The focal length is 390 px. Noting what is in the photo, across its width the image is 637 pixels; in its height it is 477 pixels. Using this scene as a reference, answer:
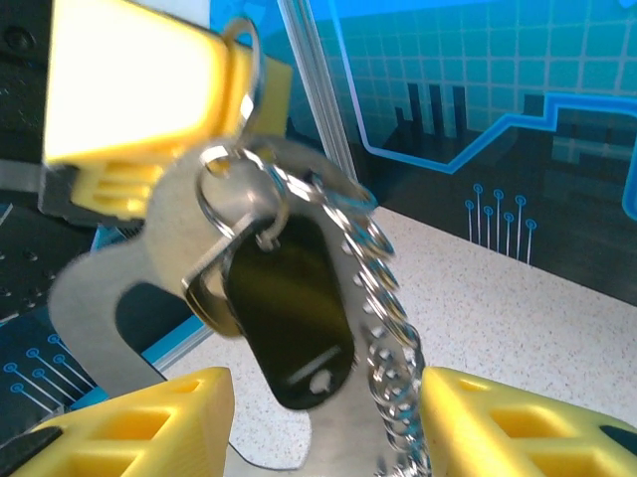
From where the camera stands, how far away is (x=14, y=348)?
2.067 ft

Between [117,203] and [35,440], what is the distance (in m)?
0.055

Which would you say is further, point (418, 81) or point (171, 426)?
point (418, 81)

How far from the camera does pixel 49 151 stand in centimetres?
7.3

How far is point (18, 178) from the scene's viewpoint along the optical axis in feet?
0.393

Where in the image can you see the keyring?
(289, 308)

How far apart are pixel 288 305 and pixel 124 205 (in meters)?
0.052

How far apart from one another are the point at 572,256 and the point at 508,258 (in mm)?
110

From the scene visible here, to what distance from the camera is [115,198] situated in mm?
95

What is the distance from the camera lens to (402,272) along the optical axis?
0.723 m

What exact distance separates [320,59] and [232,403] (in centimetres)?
77.1

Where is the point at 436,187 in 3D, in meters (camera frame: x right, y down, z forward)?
(0.216, -0.103, 0.723)

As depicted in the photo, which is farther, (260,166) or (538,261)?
(538,261)

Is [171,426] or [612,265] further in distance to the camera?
[612,265]

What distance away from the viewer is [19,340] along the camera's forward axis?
2.067 ft

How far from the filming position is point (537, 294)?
60.3 centimetres

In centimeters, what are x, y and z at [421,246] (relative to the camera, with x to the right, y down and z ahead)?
(19.9, 0.9, 76.3)

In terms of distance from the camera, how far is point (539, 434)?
6.8 centimetres
